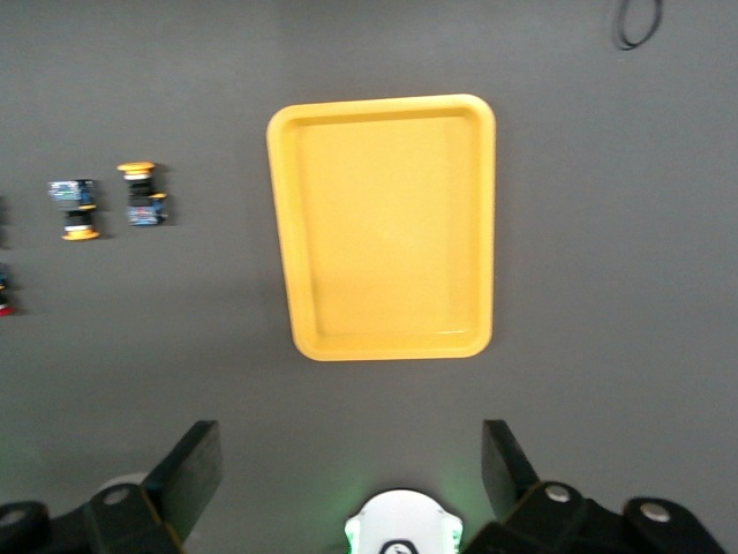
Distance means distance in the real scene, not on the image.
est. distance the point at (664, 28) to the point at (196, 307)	681 millimeters
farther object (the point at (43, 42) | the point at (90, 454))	the point at (90, 454)
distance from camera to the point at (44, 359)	692 millimeters
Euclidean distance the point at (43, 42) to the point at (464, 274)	603 millimeters
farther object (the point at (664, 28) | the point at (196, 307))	the point at (196, 307)
